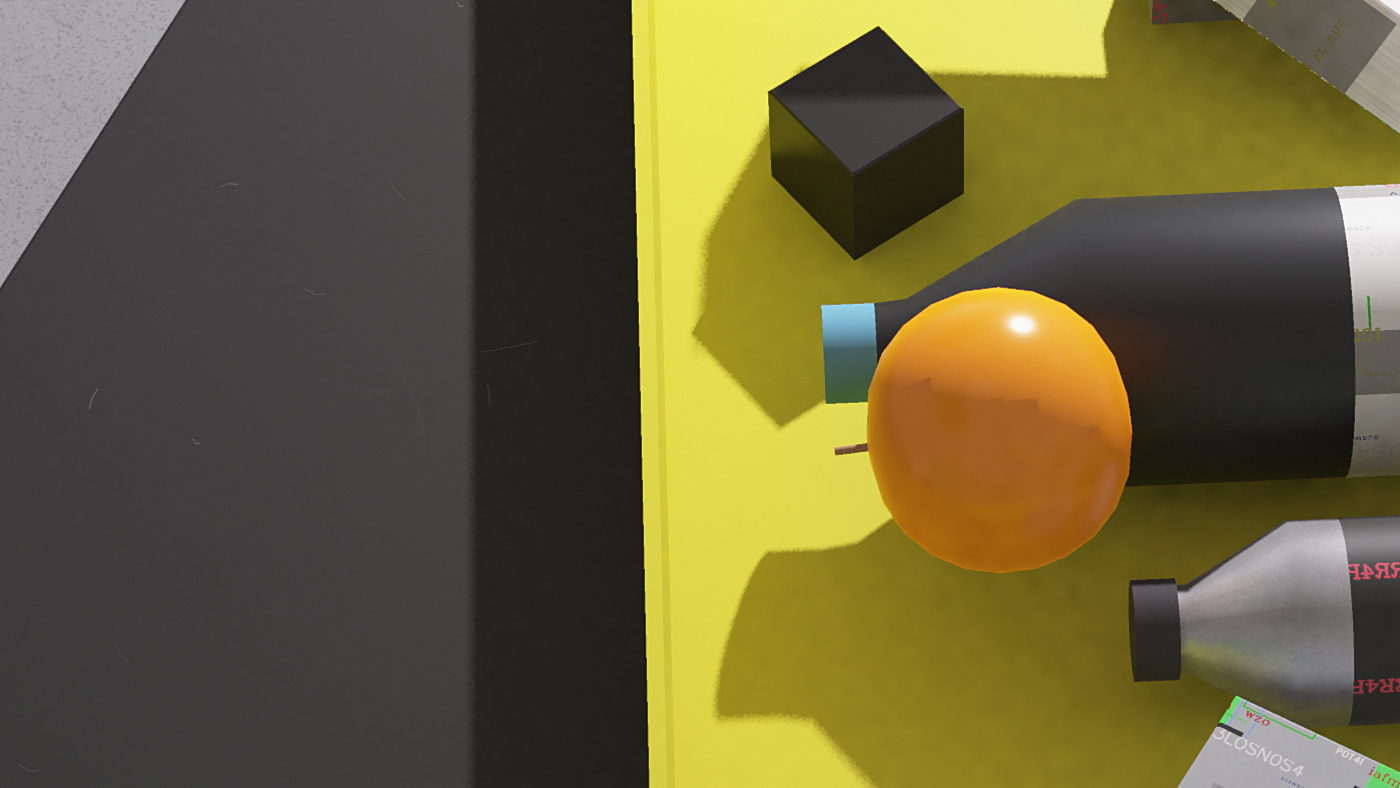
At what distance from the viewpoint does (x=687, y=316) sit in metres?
1.618

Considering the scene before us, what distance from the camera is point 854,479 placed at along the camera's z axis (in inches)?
62.12

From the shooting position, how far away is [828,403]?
5.085 feet

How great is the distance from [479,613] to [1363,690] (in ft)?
0.891

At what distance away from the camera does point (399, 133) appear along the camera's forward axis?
5.482ft

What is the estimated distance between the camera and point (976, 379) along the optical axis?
1.443 m

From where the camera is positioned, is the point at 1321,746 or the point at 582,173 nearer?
the point at 1321,746

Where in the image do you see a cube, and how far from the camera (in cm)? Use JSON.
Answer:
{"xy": [866, 142], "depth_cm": 160.0}

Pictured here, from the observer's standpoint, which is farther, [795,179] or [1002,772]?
[795,179]

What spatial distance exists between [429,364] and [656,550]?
0.164 metres

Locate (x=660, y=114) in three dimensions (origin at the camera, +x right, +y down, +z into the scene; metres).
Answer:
(-0.013, -0.091, 1.667)

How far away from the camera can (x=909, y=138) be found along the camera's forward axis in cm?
160.0

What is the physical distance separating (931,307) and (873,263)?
0.505 feet

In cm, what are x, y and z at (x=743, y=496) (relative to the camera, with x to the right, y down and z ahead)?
(1.3, 3.2, 157.6)

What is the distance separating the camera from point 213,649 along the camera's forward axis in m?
1.554

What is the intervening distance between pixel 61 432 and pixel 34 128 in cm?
88.6

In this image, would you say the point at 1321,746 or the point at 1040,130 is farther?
the point at 1040,130

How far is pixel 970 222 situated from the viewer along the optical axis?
1.636m
